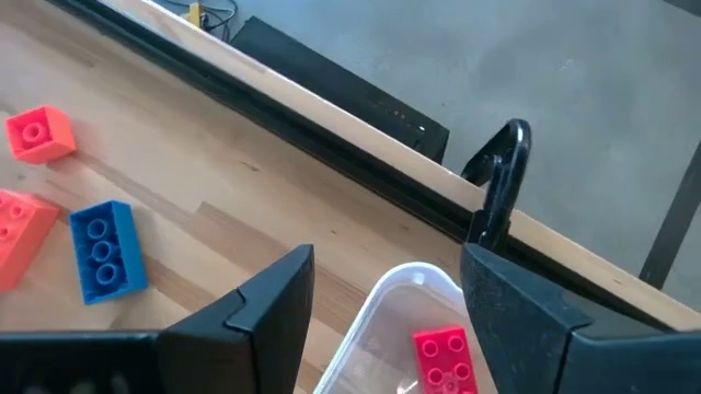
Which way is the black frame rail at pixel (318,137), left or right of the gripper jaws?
Hmm, left.
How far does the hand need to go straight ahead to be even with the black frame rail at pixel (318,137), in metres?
0.163 metres forward.
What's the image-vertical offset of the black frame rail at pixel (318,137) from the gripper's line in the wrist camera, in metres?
0.006 metres up in the wrist view.
